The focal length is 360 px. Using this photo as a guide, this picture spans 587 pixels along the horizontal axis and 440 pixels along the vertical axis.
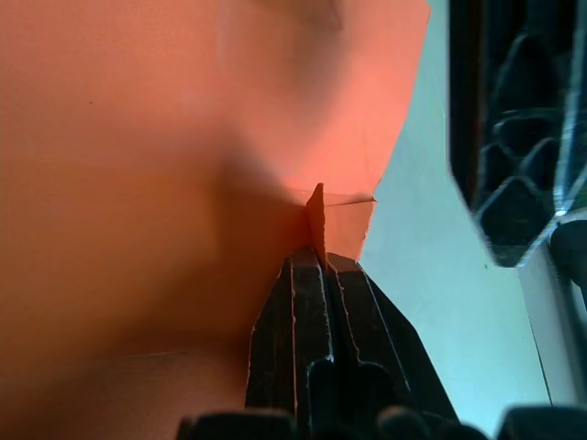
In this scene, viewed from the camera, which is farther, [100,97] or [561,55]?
[100,97]

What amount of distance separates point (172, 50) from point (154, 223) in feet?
0.154

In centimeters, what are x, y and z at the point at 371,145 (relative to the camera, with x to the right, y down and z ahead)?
(3.1, -2.8, 14.1)

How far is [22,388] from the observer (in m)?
0.062

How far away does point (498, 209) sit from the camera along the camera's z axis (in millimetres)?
73

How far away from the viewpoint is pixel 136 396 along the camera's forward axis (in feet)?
0.237

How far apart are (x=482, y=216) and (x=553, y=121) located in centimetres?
2.2

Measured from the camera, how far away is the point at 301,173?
0.372ft

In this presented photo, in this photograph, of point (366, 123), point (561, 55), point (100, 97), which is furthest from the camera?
point (366, 123)

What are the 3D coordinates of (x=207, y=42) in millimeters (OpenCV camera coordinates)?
(-24, -49, 100)

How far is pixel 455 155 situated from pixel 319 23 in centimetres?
8.2

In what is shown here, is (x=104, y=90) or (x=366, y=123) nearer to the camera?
(x=104, y=90)

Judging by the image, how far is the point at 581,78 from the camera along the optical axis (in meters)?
0.060

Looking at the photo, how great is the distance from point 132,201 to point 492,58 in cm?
7.9

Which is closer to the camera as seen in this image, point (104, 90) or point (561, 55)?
point (561, 55)

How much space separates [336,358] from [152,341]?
4.2 centimetres

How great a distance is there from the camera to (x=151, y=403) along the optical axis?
0.242 ft

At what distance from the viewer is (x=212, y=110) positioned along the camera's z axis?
9.8 cm

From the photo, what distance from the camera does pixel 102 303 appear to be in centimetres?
7.3

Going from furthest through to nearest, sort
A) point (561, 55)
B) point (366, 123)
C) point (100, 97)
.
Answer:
point (366, 123), point (100, 97), point (561, 55)

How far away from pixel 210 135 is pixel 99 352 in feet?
0.189

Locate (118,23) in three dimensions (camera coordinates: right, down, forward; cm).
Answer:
(-4.3, -4.8, 8.8)

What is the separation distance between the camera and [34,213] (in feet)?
0.228
